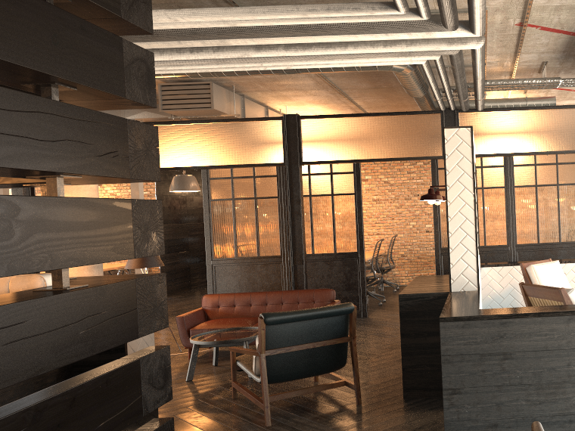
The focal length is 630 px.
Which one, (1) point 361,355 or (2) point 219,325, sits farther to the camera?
(2) point 219,325

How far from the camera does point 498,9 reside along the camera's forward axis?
16.2 ft

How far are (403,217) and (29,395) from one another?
1032cm

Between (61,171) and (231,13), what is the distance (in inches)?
69.0

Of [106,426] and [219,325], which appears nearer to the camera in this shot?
[106,426]

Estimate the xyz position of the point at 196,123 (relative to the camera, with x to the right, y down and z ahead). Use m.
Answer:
(-1.05, -1.14, 8.64)

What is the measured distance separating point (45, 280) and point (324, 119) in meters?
5.25

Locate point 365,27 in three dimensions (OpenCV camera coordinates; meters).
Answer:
(0.51, -1.28, 4.36)

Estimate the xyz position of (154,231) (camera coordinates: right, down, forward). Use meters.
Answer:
(-0.64, 0.08, 3.65)

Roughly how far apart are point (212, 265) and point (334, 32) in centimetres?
577

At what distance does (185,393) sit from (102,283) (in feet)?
9.68

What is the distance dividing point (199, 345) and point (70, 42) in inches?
153

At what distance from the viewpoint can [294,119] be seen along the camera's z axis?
8.28 metres

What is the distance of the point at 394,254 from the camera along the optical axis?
12692mm

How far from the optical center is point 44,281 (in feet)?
11.1

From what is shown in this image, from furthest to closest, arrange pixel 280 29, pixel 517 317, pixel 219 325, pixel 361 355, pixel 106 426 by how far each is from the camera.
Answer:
pixel 219 325 → pixel 361 355 → pixel 280 29 → pixel 517 317 → pixel 106 426

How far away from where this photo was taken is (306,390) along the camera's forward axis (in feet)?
16.5

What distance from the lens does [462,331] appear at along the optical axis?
3.63 meters

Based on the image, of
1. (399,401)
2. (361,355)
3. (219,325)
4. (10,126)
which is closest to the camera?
(10,126)

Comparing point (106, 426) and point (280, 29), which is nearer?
point (106, 426)

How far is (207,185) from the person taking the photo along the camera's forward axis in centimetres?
973

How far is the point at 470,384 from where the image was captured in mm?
3614

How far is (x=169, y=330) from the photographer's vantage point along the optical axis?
9600 mm
